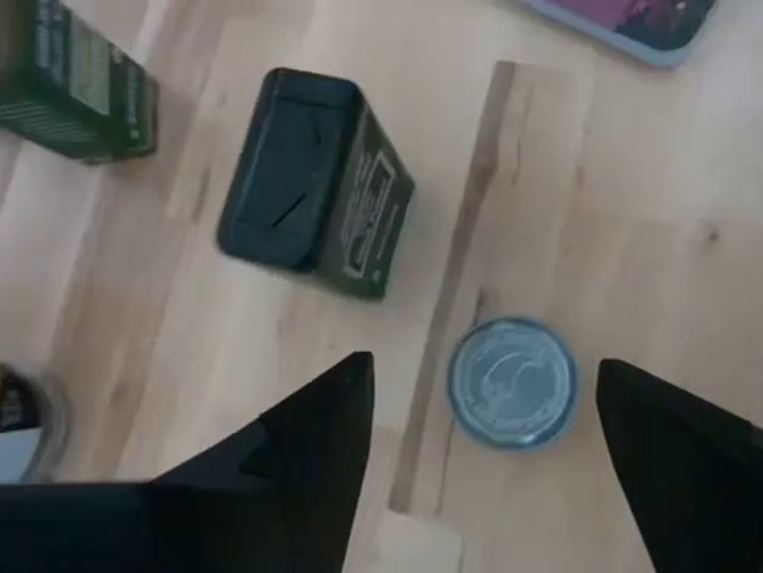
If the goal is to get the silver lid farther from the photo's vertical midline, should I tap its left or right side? Left.
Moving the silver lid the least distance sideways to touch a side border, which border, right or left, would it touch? Right.
